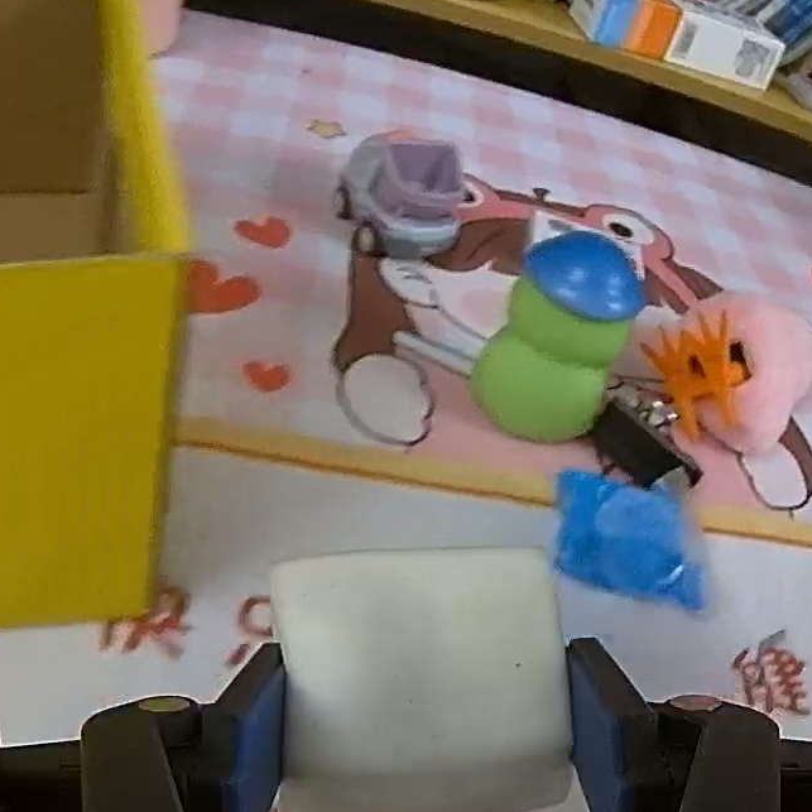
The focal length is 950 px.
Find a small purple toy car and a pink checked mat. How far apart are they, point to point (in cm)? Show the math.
Small purple toy car: pixel (406, 183), depth ≈ 39.2 cm
Pink checked mat: pixel (558, 120), depth ≈ 56.3 cm
Gap across the image ≈ 12.5 cm
Depth gap = 56.3 - 39.2 = 17.1 cm
Total distance = √(gap across the image² + depth gap²) = √(12.5² + 17.1²) = 21.2 cm
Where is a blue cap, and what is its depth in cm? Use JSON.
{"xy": [586, 277], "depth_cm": 29.7}
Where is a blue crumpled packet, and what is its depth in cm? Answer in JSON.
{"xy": [621, 541], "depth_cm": 28.7}
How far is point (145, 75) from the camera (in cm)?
21.3
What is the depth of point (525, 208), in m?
0.462
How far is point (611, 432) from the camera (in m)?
0.338
